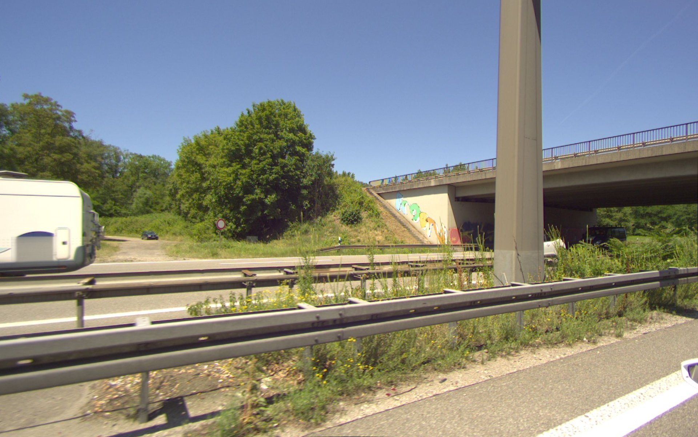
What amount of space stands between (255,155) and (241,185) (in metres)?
3.31

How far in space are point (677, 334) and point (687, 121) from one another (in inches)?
857

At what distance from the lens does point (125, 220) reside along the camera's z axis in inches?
399

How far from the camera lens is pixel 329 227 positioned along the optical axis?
35.3 metres

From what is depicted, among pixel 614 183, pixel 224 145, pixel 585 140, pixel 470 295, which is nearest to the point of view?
pixel 470 295

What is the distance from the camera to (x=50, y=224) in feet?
30.5

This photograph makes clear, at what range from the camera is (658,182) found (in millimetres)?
28404

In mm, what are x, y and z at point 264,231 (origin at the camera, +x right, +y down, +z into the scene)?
(-9620, 1072, 39323)

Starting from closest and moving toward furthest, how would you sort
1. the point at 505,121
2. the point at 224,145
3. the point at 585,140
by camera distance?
the point at 505,121 → the point at 585,140 → the point at 224,145

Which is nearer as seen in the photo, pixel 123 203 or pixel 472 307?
pixel 472 307

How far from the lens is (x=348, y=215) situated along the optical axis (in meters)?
35.9

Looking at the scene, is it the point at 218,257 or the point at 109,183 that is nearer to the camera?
the point at 109,183

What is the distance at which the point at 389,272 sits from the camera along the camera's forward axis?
6.98 meters

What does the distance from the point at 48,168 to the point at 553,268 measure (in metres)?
54.3

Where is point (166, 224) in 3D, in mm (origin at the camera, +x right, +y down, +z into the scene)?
(-5914, 102, 11410)

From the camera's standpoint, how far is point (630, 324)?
18.0ft

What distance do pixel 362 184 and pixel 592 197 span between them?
26948 millimetres

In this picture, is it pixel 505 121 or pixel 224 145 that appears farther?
pixel 224 145

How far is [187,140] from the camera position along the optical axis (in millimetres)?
46429

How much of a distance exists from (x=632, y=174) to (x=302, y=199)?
2803cm

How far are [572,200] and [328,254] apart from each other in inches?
1440

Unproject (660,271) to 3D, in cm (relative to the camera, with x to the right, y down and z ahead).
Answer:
(578, 91, 669)

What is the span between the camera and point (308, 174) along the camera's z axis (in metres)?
36.1
